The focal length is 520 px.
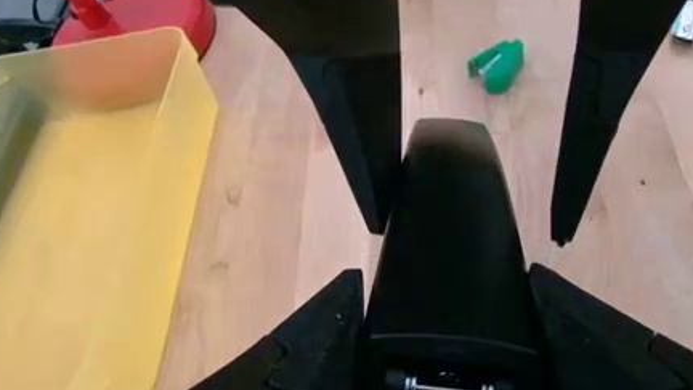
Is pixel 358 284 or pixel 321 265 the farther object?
pixel 321 265

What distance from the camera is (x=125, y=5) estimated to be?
0.468 m

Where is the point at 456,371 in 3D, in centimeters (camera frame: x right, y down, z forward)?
(1.7, 2.7, 7.8)

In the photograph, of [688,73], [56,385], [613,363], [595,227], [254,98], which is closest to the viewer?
[613,363]

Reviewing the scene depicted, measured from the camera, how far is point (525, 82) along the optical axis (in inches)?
13.85

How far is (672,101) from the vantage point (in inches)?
12.18

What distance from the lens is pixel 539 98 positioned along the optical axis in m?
0.342

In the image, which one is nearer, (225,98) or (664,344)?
(664,344)

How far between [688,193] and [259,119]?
0.298 metres

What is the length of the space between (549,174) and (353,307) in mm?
258

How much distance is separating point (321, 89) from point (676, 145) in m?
0.257

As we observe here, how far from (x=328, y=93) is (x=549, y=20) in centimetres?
30.0

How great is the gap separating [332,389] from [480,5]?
390 mm

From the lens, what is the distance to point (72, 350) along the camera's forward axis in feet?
1.150

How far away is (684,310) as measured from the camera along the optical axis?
249 millimetres

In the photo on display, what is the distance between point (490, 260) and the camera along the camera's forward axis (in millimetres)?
100

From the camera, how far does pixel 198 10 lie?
1.515 ft

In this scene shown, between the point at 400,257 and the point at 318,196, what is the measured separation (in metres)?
0.253

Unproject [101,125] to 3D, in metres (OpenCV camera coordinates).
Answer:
(-0.206, -0.058, 0.458)

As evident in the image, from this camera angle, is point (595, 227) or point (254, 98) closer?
point (595, 227)

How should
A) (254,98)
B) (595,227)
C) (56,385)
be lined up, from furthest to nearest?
(254,98) → (56,385) → (595,227)

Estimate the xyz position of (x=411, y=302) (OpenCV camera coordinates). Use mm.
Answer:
(11, 18, 88)

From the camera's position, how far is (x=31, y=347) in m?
0.362
